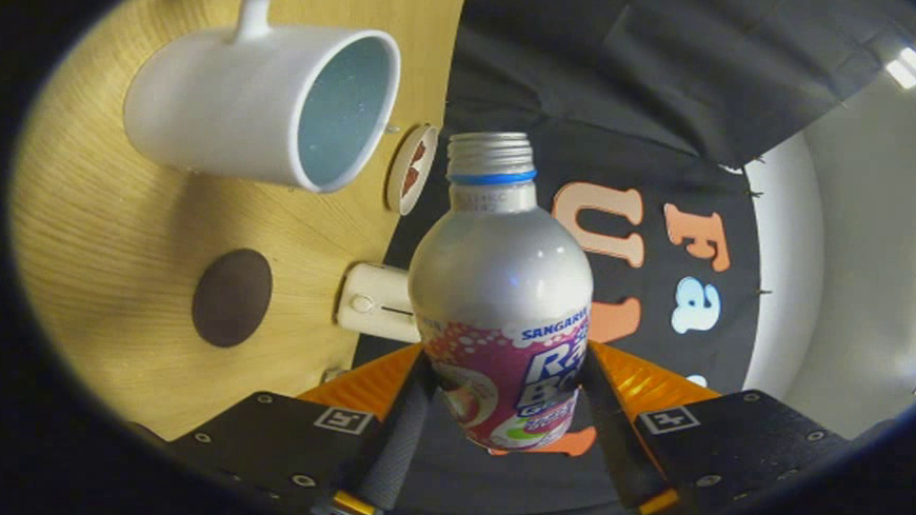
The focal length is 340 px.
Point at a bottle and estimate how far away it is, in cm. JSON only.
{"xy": [502, 277], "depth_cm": 9.6}
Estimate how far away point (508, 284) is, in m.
0.096
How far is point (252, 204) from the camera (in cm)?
22.0
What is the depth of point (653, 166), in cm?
109.3
